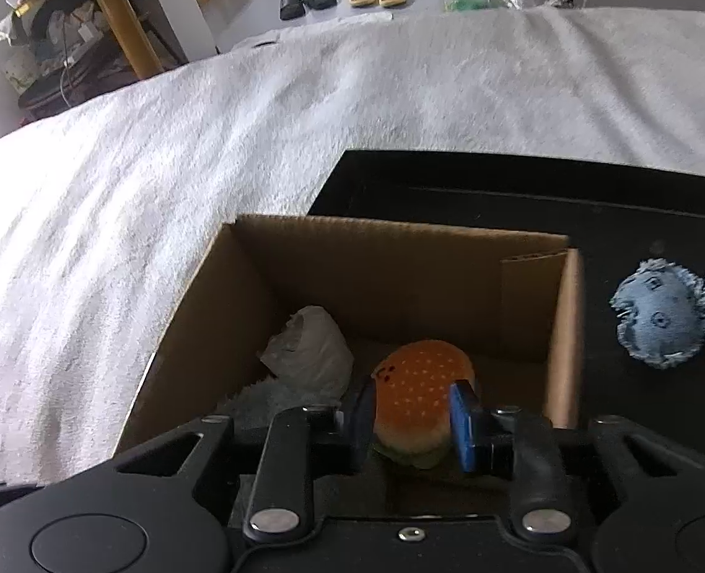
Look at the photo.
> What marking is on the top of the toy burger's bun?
Small pale spots, like sesame seeds
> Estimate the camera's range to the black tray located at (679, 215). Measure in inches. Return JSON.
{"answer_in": 8.9}
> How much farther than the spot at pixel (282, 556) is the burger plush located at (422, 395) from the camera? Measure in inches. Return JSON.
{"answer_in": 5.0}
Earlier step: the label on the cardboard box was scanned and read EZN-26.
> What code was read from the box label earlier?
EZN-26
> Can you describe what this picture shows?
A black gripper reaches around a toy burger in an open cardboard box, with a black tray and a frayed blue toy beside it on a white cloth.
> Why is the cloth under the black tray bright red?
The cloth under the tray isn't red; it is white.
